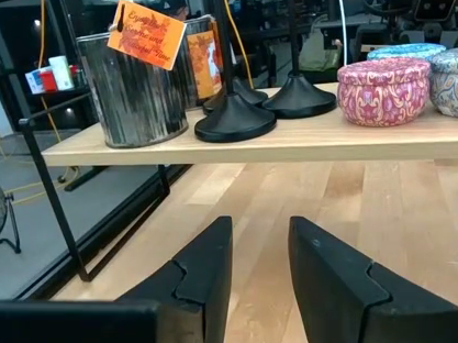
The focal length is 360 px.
Q: Could you estimate the x, y, z coordinates of the orange label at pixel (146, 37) relative to the camera? I'd like them in cm, and the axes are x right, y down, z forward.
A: (-5.8, -9.7, 26.1)
